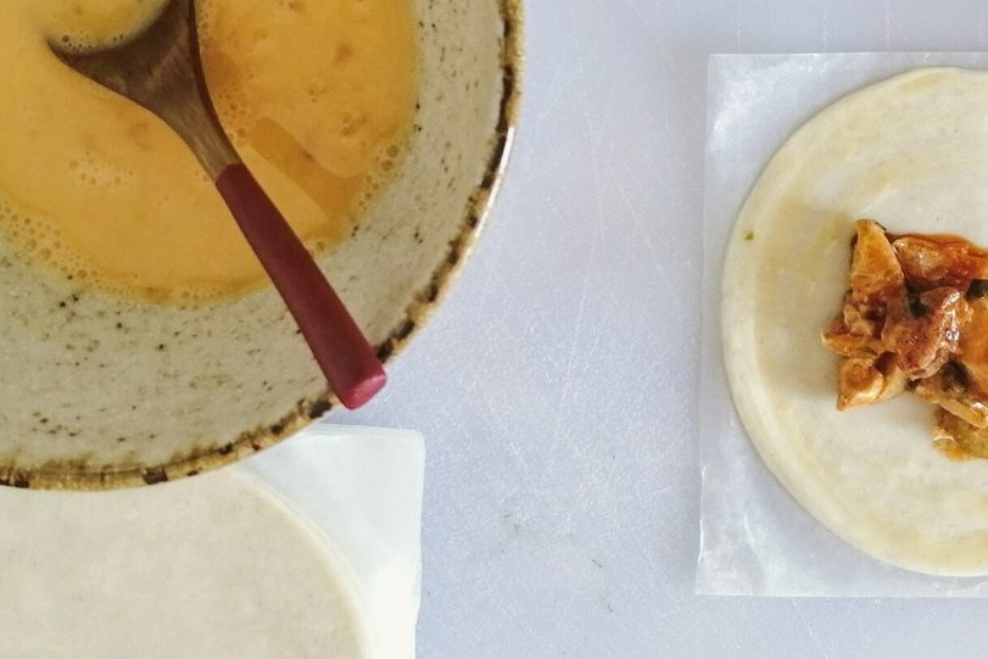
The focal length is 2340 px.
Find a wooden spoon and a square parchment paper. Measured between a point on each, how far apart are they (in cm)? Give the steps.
Wooden spoon: at (196, 121), depth ≈ 49.9 cm
Square parchment paper: at (743, 480), depth ≈ 57.9 cm
Offset in the image plane ≈ 14.2 cm
Depth offset = 57.9 - 49.9 = 8.0 cm
Straight-line distance = sqrt(offset in the image plane^2 + depth offset^2) = sqrt(14.2^2 + 8.0^2) = 16.3 cm
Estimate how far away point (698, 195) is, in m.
0.58
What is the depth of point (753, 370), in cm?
57.6
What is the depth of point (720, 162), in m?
0.58
